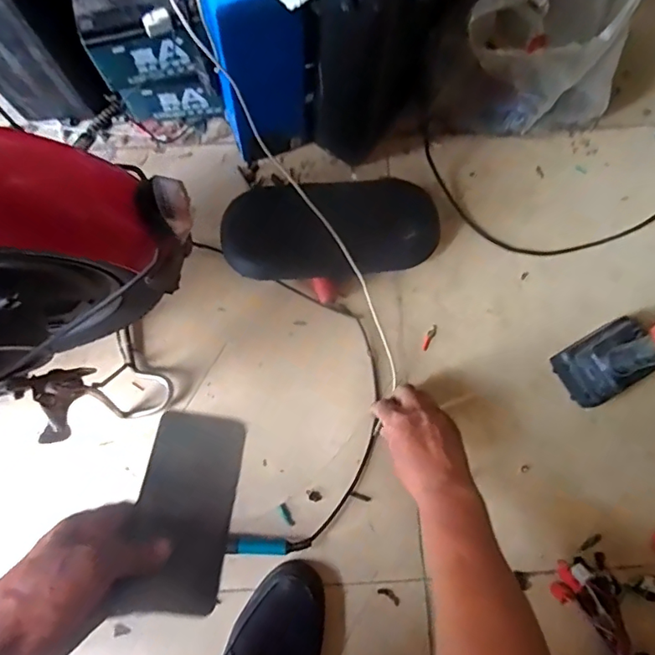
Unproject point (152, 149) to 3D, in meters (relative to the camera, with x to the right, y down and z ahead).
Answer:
(-0.254, -0.257, 0.756)

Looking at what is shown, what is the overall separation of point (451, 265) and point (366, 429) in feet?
0.834

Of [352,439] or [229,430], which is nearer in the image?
[229,430]

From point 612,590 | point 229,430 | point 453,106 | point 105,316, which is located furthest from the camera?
point 453,106

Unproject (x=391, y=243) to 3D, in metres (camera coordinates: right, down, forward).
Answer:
(0.082, -0.108, 0.673)

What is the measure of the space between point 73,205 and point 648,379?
67.9cm

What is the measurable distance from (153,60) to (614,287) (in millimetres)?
658

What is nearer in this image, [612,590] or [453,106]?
[612,590]

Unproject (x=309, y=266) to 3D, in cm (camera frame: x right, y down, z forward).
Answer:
(-2.4, -8.0, 69.3)

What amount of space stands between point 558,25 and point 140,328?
0.620 metres

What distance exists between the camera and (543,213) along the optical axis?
2.404ft

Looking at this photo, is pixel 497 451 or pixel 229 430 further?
pixel 497 451

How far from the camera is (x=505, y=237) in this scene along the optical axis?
0.731m

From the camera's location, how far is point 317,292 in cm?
69.1

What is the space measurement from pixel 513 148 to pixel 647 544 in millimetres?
540

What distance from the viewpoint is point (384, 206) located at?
2.253 ft

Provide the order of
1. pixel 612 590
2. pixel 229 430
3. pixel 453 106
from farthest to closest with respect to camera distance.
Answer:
pixel 453 106
pixel 612 590
pixel 229 430

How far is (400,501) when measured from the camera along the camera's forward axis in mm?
668

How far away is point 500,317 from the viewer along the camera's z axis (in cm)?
70.6

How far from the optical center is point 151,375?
0.685 meters

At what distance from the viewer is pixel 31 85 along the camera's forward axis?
0.687 meters

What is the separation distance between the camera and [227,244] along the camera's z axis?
68.6 centimetres

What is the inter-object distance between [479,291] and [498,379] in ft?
0.398
